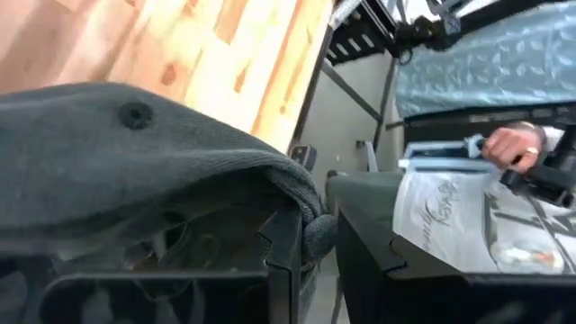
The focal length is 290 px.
(1) Judging by depth only, is the surface at 504,121 nearer to the viewer than the surface at 301,226?
Solution: No.
(2) How far are the surface at 414,202 and the surface at 411,262 from each other? (Unit: inches) A rough figure will do. Tell me briefly.
Solution: Roughly 39 in in a straight line.
(3) Is it the case that the surface at 370,225 lies farther from the camera than the surface at 467,164?
Solution: No.
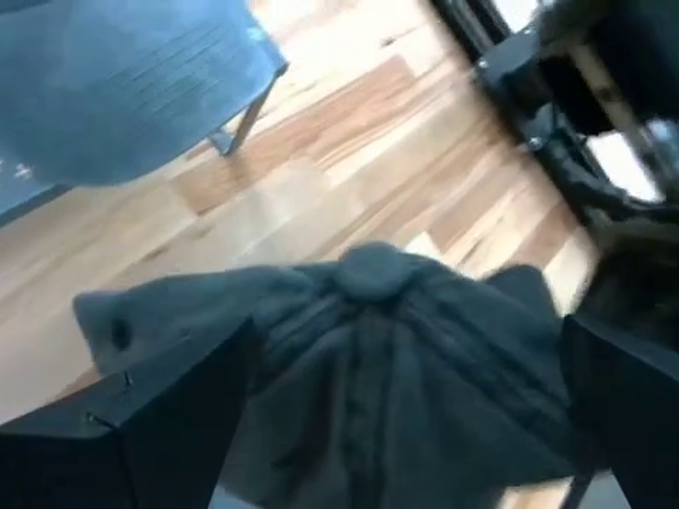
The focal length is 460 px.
(4) Judging by depth only, is the surface at 50,38 nearer to the viewer than the surface at 276,337?
Solution: No.
(5) How far are the surface at 432,194 and the surface at 50,38 from each other? (Unit: inches) A rough figure will do. Tell me briefly.
Solution: Roughly 14 in in a straight line.
(6) Is it the case that the surface at 532,157 lies farther from the camera than the surface at 432,194?
Solution: Yes.
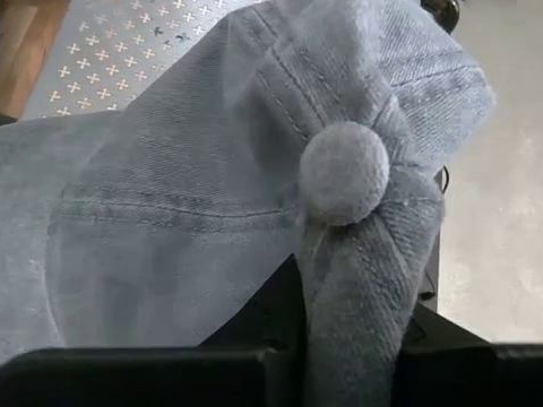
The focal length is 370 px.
(7) Judging by depth only, is the surface at 328,319 nearer to the viewer than the surface at 178,131?
Solution: Yes.
(8) How far are the surface at 112,322 and the surface at 328,319 from each other? (Unit: inches) A rough figure will do. Tell me briefly.
Solution: Roughly 4 in in a straight line.
(9) Is it the case that the surface at 364,388 lies farther from the camera than the surface at 221,112?
Solution: No.
